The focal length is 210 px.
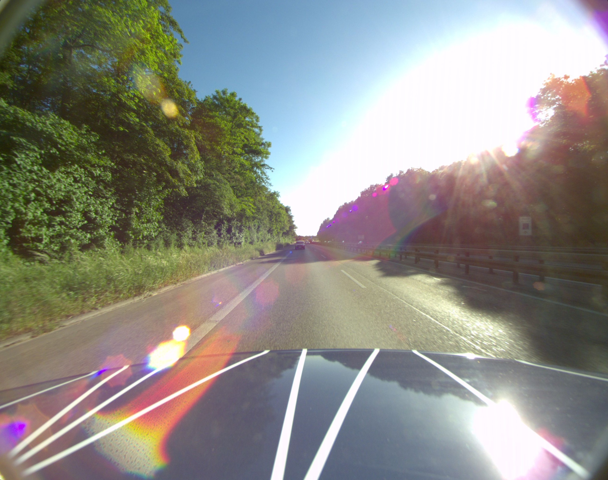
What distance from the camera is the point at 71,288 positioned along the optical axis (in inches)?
207

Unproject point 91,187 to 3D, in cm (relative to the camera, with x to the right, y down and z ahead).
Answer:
(-861, -220, 862)

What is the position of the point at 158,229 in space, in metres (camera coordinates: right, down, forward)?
(-9.03, -0.81, 13.16)

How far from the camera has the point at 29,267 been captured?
6.82m

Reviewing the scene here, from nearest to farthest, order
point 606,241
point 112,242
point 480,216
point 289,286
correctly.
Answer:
1. point 289,286
2. point 112,242
3. point 606,241
4. point 480,216

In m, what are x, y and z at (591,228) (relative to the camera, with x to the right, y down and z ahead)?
(23.17, -1.13, 17.25)

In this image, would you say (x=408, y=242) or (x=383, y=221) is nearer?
(x=408, y=242)

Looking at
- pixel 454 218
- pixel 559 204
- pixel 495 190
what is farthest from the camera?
pixel 454 218

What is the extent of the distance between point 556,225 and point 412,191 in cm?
2459

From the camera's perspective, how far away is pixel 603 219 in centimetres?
1704

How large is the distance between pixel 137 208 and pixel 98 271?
5.61m

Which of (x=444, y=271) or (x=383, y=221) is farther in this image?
(x=383, y=221)

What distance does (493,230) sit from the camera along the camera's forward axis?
1044 inches

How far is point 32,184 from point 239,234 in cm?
2015

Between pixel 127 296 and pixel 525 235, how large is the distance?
1211 inches

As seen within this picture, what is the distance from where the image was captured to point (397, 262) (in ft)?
44.9

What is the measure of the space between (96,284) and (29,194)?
4.27 meters

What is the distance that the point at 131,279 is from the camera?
6.40 meters

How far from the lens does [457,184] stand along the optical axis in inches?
1360

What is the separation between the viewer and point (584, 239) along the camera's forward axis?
1751cm

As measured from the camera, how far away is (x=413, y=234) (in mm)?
44878

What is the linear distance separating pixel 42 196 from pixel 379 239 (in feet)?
224

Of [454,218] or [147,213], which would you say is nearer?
[147,213]
